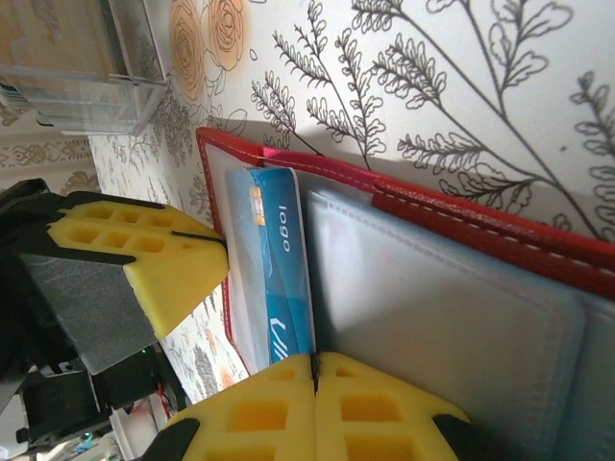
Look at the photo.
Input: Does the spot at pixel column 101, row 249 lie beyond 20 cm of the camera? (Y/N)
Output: N
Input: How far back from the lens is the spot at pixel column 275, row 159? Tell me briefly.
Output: 10.7 cm from the camera.
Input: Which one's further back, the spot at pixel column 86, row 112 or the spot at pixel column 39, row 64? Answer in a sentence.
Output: That would be the spot at pixel column 86, row 112.
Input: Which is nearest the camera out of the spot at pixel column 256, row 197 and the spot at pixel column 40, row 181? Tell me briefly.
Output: the spot at pixel column 256, row 197
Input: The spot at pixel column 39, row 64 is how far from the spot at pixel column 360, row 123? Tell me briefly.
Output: Best guess: 15.1 cm.
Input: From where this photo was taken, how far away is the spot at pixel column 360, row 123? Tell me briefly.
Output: Roughly 8.0 cm from the viewpoint.
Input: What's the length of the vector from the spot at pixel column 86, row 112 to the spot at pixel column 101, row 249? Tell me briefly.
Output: approx 10.6 cm
